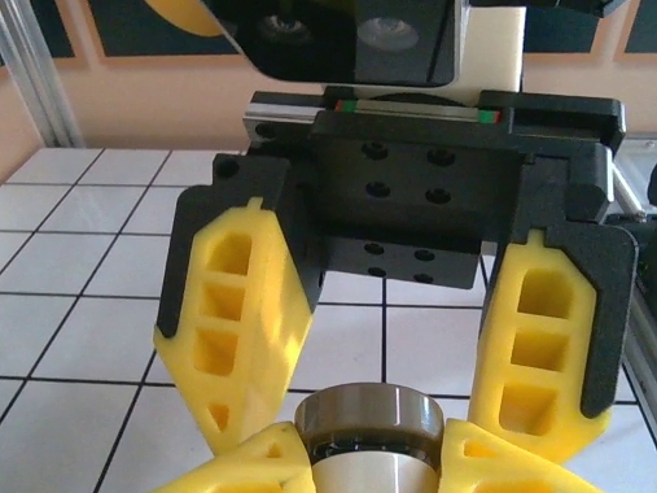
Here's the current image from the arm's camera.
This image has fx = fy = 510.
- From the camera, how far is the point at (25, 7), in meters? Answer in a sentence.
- The depth of the point at (25, 7) is 0.693 m.
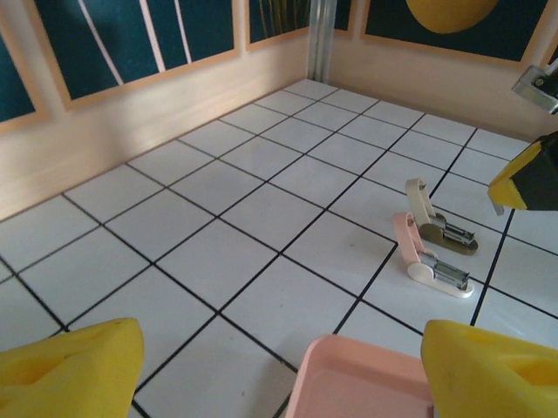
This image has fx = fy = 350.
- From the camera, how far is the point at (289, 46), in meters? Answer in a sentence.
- The depth of the point at (289, 46) is 0.752 m.
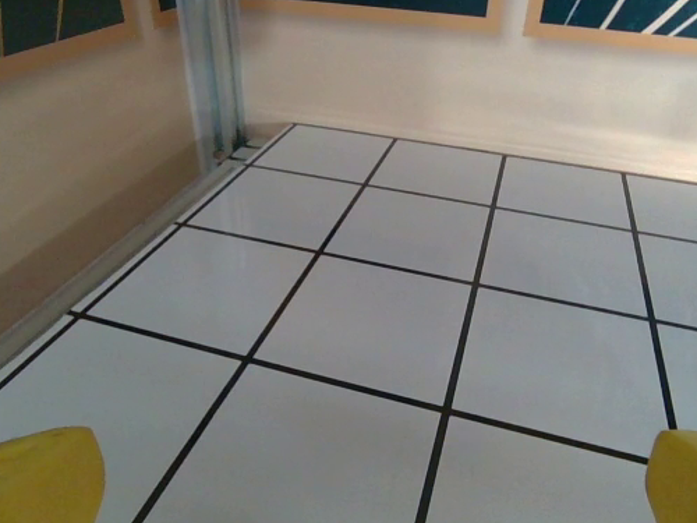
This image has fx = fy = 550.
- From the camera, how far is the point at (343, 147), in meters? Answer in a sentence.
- The depth of the point at (343, 147) is 0.490 m.
